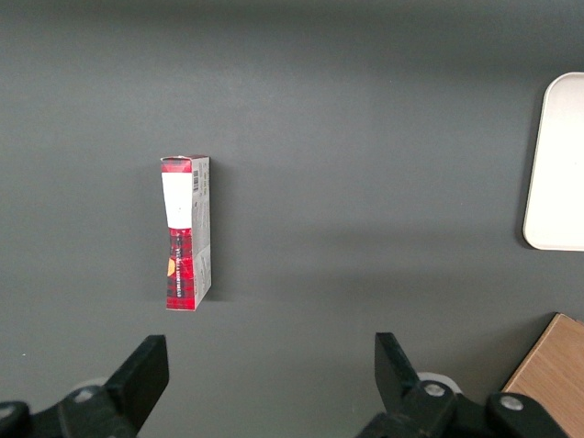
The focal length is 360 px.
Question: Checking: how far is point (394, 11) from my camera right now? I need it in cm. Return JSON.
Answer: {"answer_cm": 48.9}

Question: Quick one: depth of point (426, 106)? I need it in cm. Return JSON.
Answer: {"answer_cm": 51.3}

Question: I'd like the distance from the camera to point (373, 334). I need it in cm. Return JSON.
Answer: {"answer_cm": 60.0}

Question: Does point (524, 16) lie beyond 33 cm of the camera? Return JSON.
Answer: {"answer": true}

